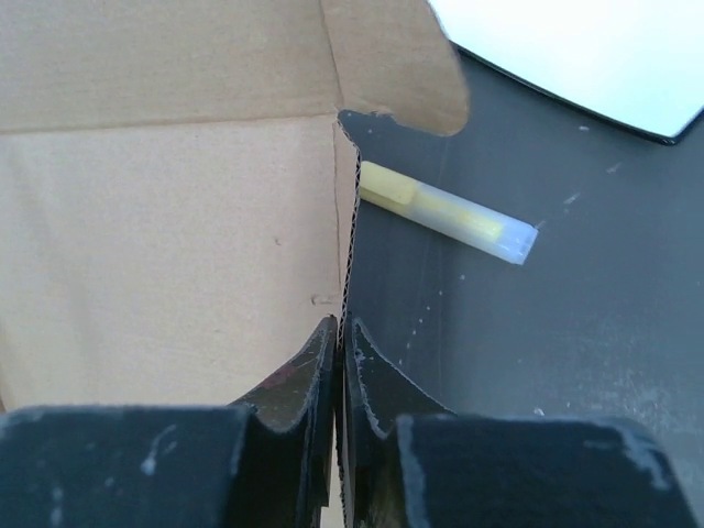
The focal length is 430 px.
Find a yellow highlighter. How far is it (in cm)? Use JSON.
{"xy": [451, 215], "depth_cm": 25.3}
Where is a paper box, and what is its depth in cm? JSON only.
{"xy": [179, 158], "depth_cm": 19.8}
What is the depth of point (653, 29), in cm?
22.5
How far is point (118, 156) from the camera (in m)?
0.207
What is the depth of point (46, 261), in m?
0.239
